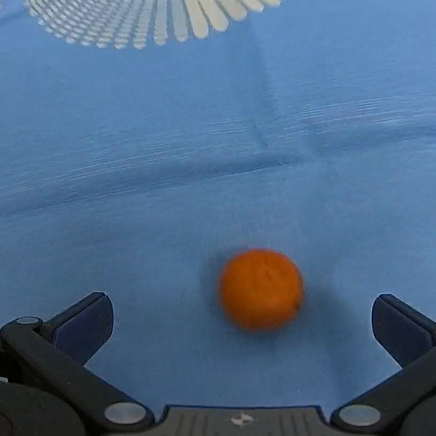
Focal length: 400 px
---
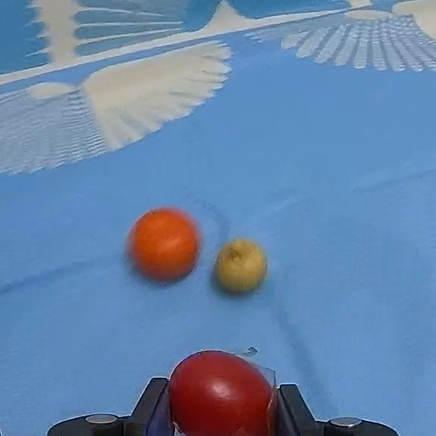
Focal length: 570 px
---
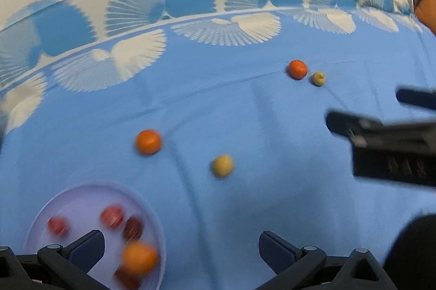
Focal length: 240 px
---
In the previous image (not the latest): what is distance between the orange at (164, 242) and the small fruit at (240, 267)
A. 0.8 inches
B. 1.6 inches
B
